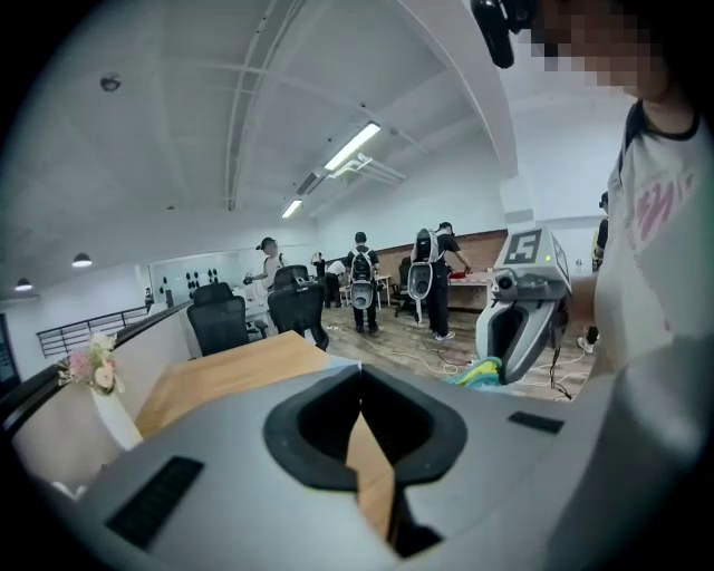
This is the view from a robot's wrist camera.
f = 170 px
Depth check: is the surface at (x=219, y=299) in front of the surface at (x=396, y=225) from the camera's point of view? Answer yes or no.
Yes
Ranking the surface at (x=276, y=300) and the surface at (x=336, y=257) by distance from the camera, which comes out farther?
The surface at (x=336, y=257)
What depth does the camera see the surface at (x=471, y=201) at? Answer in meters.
2.3 m
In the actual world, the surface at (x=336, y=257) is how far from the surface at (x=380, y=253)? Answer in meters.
1.8 m
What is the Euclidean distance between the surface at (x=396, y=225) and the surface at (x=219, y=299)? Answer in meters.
3.3 m
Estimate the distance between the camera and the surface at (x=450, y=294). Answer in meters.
2.9 m
